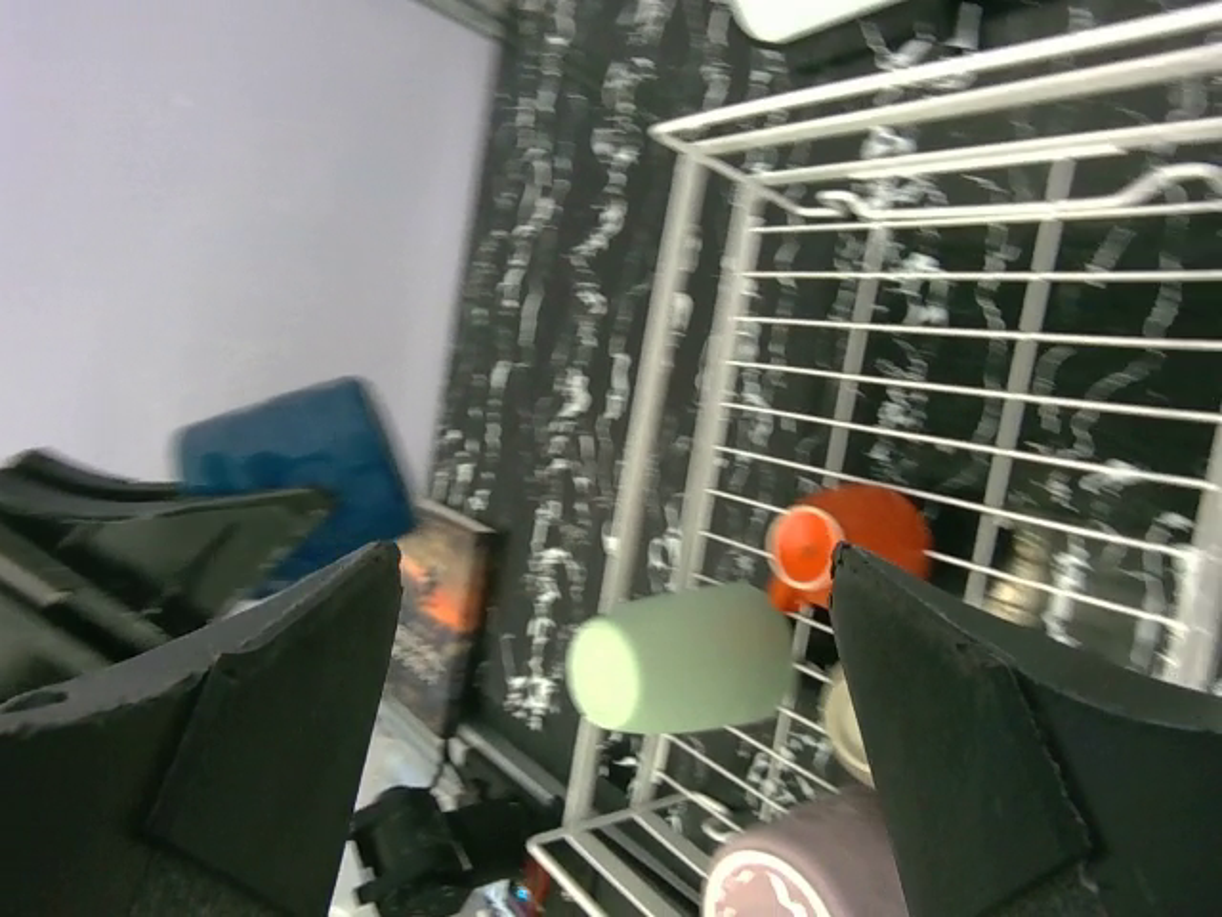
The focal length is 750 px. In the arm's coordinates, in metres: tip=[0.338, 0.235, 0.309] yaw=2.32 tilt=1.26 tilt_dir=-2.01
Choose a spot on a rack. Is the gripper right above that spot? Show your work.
Rack: at (1033, 253)
Where the gripper would land: (1100, 596)
Offset right in the image ≈ -0.006 m
Offset up in the image ≈ 0.168 m
Image right, in the arm's axes = (cos(yaw), sin(yaw)) = (cos(2.32), sin(2.32)) = (-0.681, 0.732)
Image up, in the arm's axes = (-sin(yaw), cos(yaw)) = (-0.732, -0.681)
Move = offset right · image right + offset up · image up = -0.006 · (-0.681, 0.732) + 0.168 · (-0.732, -0.681) = (-0.119, -0.119) m
New position = tip + move = (0.338, 0.235) + (-0.119, -0.119) = (0.219, 0.116) m
Length of the move = √((-0.119)² + (-0.119)²) = 0.168 m
Lined up (within 0.02 m)? 0.168 ≥ 0.02, so no
